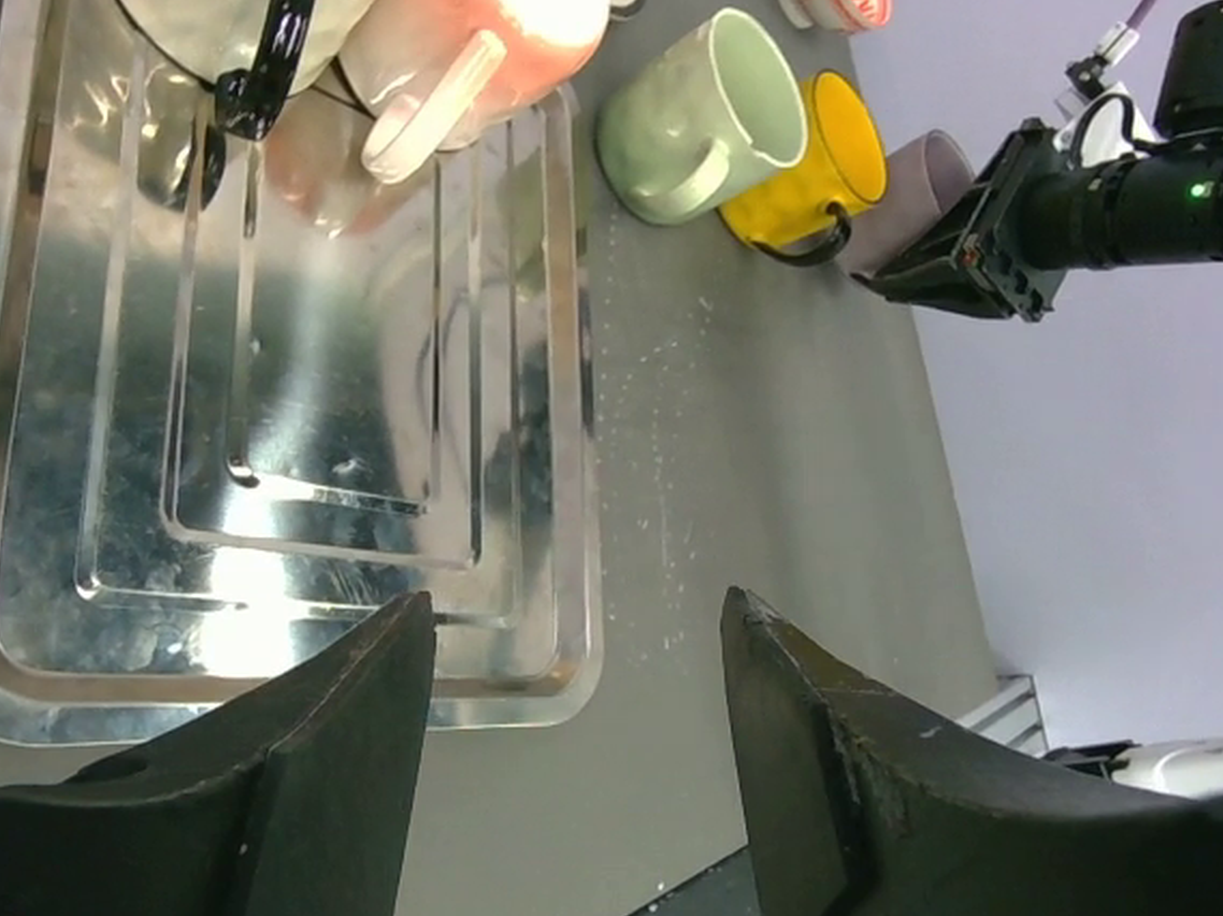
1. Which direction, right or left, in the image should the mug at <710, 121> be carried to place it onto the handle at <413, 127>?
left
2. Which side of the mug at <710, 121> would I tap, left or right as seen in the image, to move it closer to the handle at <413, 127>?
right
